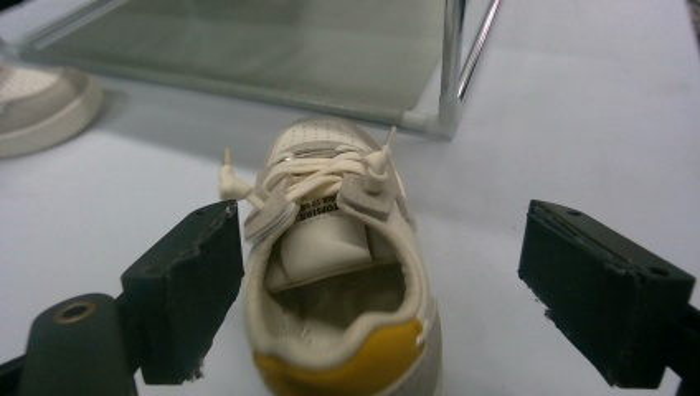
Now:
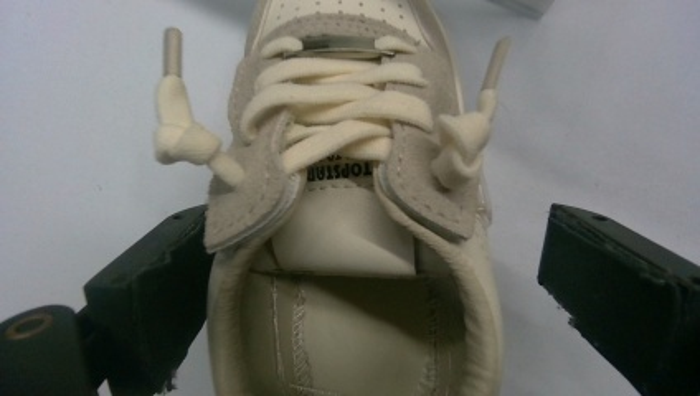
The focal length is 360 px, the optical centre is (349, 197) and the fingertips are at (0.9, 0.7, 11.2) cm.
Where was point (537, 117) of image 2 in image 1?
[462, 193]
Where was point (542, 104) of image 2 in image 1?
[464, 185]
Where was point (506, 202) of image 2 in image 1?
[452, 250]
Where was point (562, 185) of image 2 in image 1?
[490, 231]
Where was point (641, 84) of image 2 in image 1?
[527, 166]
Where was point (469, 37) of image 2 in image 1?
[407, 156]
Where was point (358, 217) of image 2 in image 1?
[332, 229]
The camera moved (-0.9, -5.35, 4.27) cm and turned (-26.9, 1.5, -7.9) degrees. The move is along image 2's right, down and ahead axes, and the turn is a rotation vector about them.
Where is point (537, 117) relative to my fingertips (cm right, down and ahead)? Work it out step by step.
Match in image 1: (462, 193)
Lens distortion: small
With the camera's turn undone = (462, 193) rotated by (26.9, -1.5, 7.9) degrees = (476, 29)
Shift in y = 29 - 117 = -88 px
Pixels from centre = 29 - 197 = -168 px
Depth = (focal length * move down - pixels from centre * move ahead) / shift = (360 * (-5.35) - (-168) * 4.27) / (-88) = (-1926 - (-717.36)) / (-88) = -1208.64 / (-88) = 13.7 cm
Right of the camera = (x - centre x) * depth / focal length = (537 - 349) * 13.7 / 360 = 7.2 cm
Down from the camera = (y - centre y) * depth / focal length = (117 - 197) * 13.7 / 360 = -3.0 cm
From the fingertips = (right, down, depth) - fingertips = (7.2, -3.0, 13.7) - (0.9, 0.7, 11.2) = (6.3, -3.7, 2.5) cm
If I closed now, would that point be between the fingertips? no
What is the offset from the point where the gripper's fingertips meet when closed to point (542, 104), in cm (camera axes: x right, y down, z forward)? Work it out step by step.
Match in image 1: (464, 185)
Lens distortion: small
With the camera's turn undone = (464, 185) rotated by (26.9, -1.5, 7.9) degrees = (481, 19)
Shift in y = 19 - 104 = -85 px
Pixels from centre = 19 - 197 = -178 px
Depth = (focal length * move down - pixels from centre * move ahead) / shift = (360 * (-5.35) - (-178) * 4.27) / (-85) = (-1926 - (-760.06)) / (-85) = -1165.94 / (-85) = 13.7 cm
Right of the camera = (x - centre x) * depth / focal length = (542 - 349) * 13.7 / 360 = 7.3 cm
Down from the camera = (y - centre y) * depth / focal length = (104 - 197) * 13.7 / 360 = -3.5 cm
From the fingertips = (right, down, depth) - fingertips = (7.3, -3.5, 13.7) - (0.9, 0.7, 11.2) = (6.4, -4.2, 2.5) cm
If I closed now, would that point be between the fingertips? no
